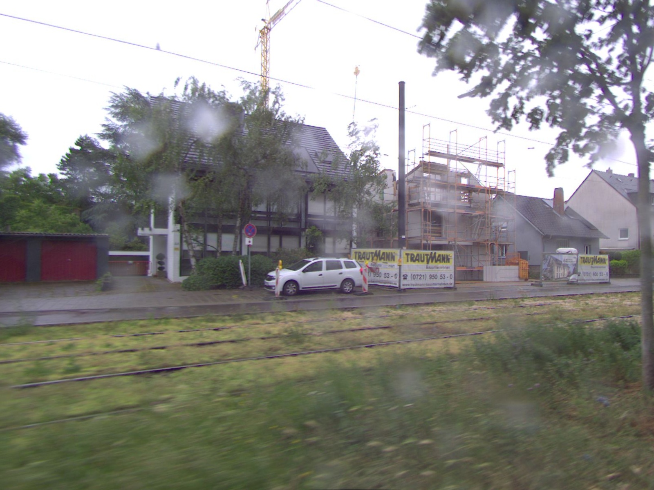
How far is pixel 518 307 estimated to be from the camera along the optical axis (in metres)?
12.0

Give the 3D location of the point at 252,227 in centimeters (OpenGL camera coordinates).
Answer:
(-335, 78, -1869)

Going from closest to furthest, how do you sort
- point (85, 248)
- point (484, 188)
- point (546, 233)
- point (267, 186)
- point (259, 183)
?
point (259, 183) → point (267, 186) → point (85, 248) → point (484, 188) → point (546, 233)

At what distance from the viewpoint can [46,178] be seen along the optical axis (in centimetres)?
5336

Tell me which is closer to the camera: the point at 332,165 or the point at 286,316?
the point at 286,316

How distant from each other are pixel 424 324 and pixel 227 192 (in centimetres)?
1477

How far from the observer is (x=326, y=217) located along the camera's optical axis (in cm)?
2677

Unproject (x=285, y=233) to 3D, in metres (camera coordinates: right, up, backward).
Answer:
(-2.60, 0.67, -25.62)

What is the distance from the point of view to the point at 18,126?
22140mm

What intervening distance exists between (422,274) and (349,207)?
6850 millimetres

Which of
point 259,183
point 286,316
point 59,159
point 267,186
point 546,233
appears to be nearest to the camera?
point 286,316

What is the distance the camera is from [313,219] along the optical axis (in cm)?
2631

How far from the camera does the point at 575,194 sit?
48.5m

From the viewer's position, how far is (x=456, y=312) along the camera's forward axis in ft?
35.7

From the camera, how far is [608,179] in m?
45.5

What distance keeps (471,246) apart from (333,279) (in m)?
19.1

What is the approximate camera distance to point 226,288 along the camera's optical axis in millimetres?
18396

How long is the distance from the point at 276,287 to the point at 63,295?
8.10m

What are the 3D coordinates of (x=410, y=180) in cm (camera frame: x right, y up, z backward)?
(623, 461, -2954)

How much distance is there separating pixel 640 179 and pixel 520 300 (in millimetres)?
48801

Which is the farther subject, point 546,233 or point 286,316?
point 546,233

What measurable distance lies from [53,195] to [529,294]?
177 ft

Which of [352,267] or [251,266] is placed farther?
[251,266]
